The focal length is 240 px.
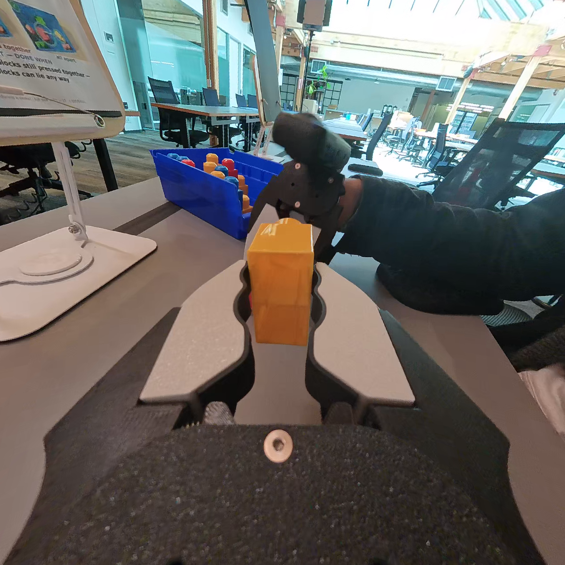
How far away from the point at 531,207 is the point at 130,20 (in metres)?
7.157

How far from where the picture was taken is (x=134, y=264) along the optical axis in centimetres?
34.4

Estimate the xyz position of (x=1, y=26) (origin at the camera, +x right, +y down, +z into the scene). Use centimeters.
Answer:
(-26.4, -24.1, 22.3)

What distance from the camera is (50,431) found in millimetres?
166

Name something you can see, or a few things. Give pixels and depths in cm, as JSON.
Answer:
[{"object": "black sleeve", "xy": [428, 238], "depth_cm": 30.8}, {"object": "grey worktop", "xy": [189, 259], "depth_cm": 37.2}, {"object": "blue bin", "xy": [202, 189], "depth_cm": 43.9}]

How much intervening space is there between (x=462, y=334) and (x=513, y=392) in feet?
0.260

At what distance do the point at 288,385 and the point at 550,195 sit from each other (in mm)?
402

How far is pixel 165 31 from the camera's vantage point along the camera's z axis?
191.55 inches

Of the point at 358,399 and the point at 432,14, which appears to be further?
the point at 432,14

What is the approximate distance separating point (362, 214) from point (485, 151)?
1.192 m

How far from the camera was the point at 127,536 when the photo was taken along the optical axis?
3.8 centimetres

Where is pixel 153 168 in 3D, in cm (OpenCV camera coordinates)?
(-178.9, -158.0, 329.3)

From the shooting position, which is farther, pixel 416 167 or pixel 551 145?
pixel 416 167

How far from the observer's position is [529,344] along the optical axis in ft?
1.005

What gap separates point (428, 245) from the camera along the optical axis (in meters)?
0.313

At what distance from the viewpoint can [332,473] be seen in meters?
0.045

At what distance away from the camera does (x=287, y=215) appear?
10.92 inches

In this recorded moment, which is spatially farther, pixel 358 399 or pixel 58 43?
pixel 58 43
